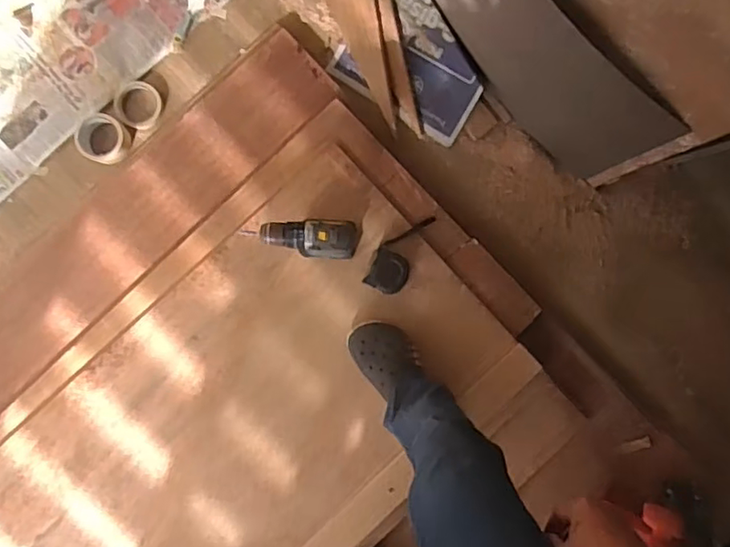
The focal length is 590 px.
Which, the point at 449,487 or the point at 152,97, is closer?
the point at 449,487

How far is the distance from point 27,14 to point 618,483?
1630 mm

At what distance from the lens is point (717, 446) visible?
1.356 m

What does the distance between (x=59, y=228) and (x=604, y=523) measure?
116.2cm

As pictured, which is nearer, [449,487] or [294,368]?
[449,487]

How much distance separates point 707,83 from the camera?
0.872 meters

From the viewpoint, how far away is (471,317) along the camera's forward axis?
1.249 metres

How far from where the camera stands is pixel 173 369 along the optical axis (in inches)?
49.39

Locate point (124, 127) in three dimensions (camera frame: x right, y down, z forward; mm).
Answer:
(-495, -303, 1246)

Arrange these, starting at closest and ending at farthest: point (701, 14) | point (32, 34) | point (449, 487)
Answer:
point (449, 487)
point (701, 14)
point (32, 34)

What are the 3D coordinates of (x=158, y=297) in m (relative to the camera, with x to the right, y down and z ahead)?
(-0.424, 0.049, 1.248)

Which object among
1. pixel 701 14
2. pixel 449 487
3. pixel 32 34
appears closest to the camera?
pixel 449 487

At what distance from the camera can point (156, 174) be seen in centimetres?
125.1

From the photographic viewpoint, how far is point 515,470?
49.14 inches

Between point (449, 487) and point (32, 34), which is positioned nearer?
point (449, 487)

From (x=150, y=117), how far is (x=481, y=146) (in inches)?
27.63

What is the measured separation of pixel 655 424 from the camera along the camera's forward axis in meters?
1.364

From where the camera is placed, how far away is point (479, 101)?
1.264m

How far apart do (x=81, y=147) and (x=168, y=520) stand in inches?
31.14

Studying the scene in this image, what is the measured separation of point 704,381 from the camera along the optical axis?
133.3 cm

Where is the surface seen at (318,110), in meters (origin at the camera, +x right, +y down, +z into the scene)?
(-0.097, -0.344, 1.250)

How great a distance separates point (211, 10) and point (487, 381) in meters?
0.973

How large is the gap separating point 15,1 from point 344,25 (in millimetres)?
666
